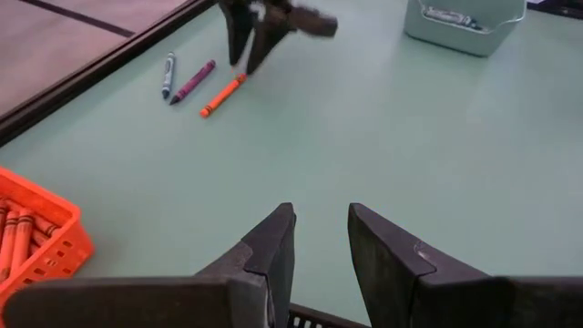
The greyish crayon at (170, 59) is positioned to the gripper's left.
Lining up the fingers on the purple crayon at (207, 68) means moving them 118mm to the left and 45mm up.
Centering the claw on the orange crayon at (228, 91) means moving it 87mm to the left and 21mm up.
